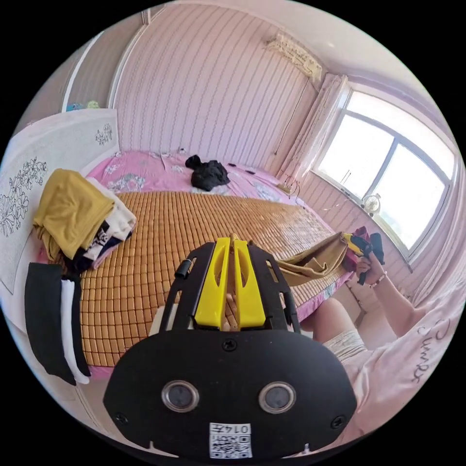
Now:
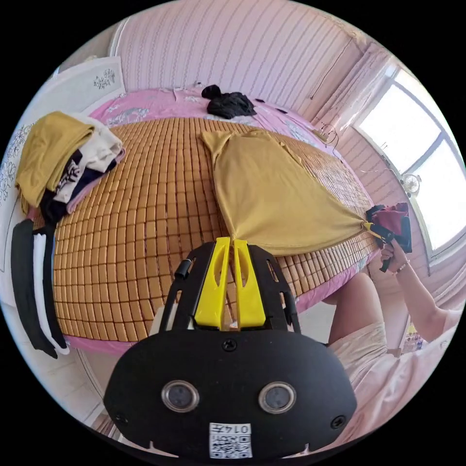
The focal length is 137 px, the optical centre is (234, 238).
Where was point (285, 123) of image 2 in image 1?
[253, 185]
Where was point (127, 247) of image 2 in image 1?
[150, 298]
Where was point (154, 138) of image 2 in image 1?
[155, 212]
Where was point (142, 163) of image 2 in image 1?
[150, 235]
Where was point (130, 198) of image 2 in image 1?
[147, 263]
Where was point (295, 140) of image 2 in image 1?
[262, 201]
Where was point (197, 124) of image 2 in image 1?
[186, 199]
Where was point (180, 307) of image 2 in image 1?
on the gripper
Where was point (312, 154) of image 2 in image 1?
[276, 211]
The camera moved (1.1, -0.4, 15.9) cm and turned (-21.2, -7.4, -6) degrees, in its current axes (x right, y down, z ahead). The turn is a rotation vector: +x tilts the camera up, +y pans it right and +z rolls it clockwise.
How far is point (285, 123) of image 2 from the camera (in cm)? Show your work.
In image 1: (253, 185)
Lens distortion: too large to triangulate
Depth ~ 76.8 cm
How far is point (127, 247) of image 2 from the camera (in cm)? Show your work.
In image 1: (150, 298)
Lens distortion: too large to triangulate
Depth ~ 21.2 cm
